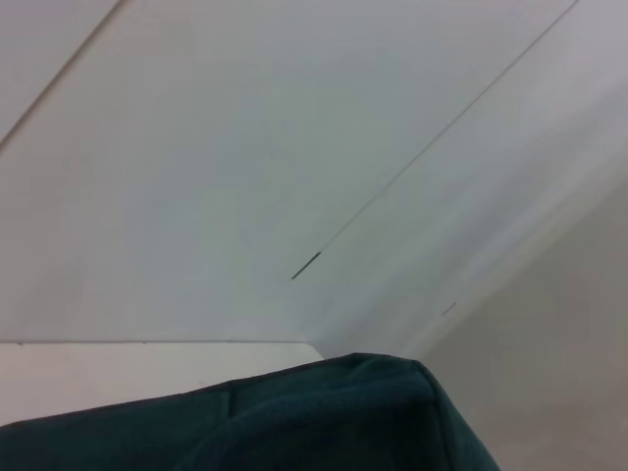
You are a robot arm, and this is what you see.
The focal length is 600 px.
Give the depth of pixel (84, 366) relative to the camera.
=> Roughly 45.2 centimeters from the viewpoint.
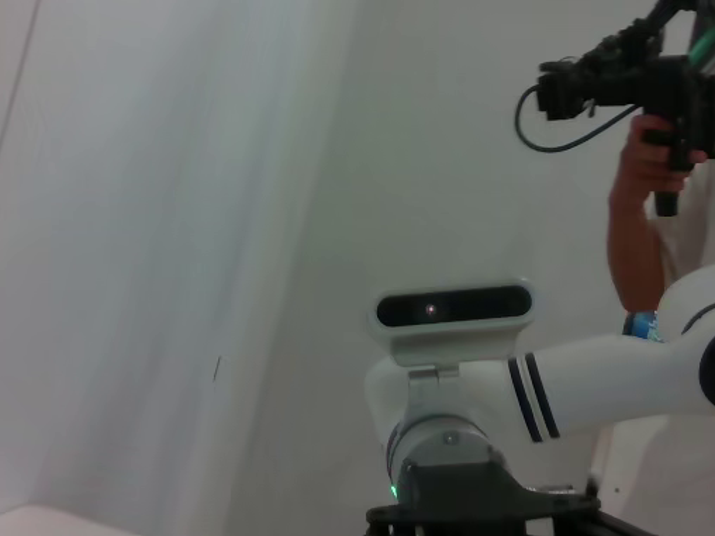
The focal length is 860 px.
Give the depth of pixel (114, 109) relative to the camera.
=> Roughly 84.3 centimeters from the viewpoint.
